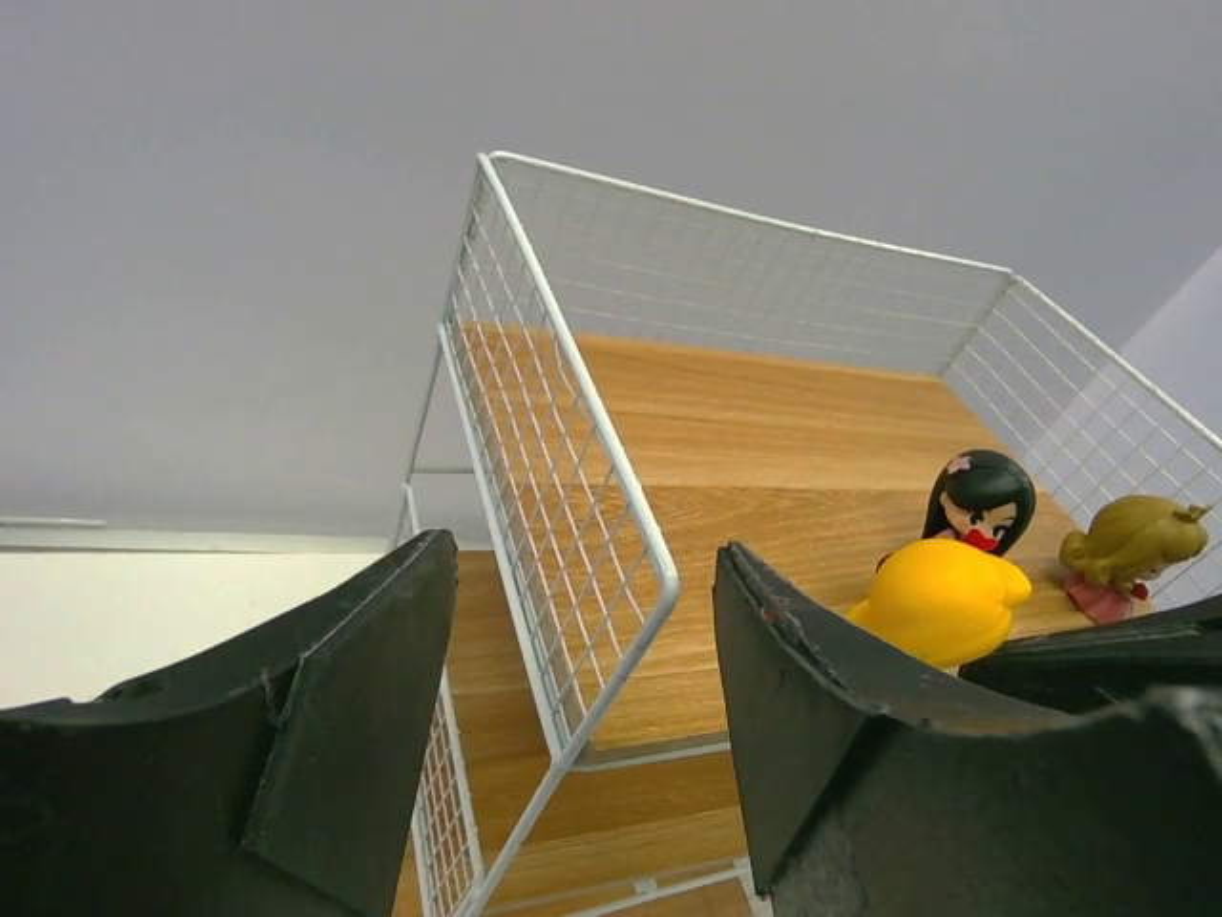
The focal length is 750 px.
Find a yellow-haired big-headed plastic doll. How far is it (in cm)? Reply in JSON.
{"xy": [1138, 533], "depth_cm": 28.9}
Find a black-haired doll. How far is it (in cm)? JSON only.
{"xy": [982, 501], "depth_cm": 25.8}
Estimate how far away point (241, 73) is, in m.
0.414
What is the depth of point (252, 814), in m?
0.068
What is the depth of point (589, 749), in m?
0.192
